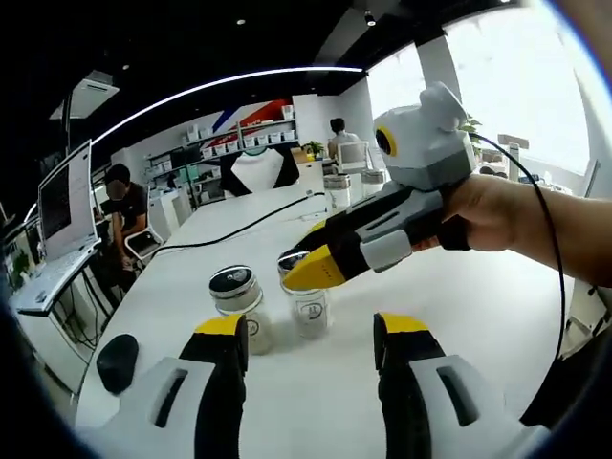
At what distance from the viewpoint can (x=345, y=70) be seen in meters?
3.118

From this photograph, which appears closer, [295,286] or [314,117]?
[295,286]

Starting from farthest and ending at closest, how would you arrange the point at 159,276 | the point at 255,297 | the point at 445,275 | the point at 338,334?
the point at 159,276
the point at 445,275
the point at 338,334
the point at 255,297

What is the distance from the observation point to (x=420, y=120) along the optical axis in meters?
0.108

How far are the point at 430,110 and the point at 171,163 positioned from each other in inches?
161.68

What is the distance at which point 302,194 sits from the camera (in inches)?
33.51

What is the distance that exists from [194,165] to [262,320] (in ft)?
13.695

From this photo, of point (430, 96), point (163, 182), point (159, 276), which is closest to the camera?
point (430, 96)

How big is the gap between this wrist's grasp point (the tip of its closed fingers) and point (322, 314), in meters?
0.069

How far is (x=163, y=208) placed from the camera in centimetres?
254.9

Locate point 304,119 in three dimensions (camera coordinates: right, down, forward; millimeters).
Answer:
(-208, -2889, 4802)

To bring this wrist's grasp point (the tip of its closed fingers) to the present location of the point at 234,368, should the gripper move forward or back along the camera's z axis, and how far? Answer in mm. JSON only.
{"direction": "back", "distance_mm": 60}

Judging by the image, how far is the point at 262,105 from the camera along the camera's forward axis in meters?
4.595

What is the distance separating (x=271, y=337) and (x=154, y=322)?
8.16 inches

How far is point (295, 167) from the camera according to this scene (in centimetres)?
121.0

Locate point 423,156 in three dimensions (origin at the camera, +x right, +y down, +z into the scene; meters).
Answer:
(0.074, -0.047, 0.113)

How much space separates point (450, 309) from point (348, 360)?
13.8 centimetres

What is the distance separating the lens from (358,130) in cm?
458.0

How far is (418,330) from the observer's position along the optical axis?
8.0 centimetres

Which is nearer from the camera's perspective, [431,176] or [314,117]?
[431,176]

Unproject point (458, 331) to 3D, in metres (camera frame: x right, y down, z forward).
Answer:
(0.159, 0.113, 0.154)

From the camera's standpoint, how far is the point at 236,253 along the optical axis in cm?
41.1

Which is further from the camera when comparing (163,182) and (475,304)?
(163,182)

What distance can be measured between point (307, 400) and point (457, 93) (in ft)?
10.089

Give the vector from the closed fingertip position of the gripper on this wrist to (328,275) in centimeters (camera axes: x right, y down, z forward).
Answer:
(1.4, -1.7, 1.3)

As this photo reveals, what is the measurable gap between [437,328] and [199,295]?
0.346 meters

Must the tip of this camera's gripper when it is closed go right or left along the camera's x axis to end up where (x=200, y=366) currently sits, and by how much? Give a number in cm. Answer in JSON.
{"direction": "left", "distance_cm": 3.8}
